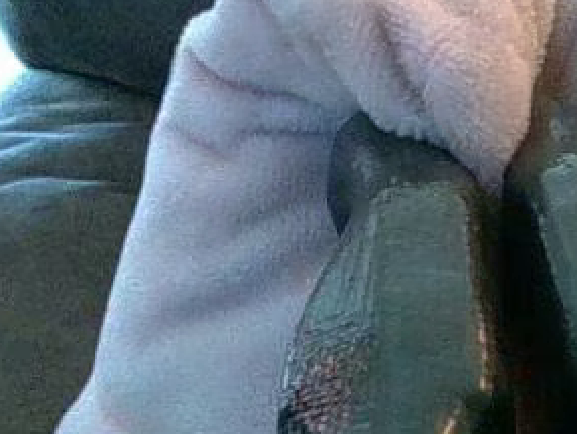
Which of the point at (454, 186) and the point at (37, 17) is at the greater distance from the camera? The point at (37, 17).
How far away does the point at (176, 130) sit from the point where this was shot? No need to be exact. 5 inches.
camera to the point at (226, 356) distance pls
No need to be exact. 4 inches.
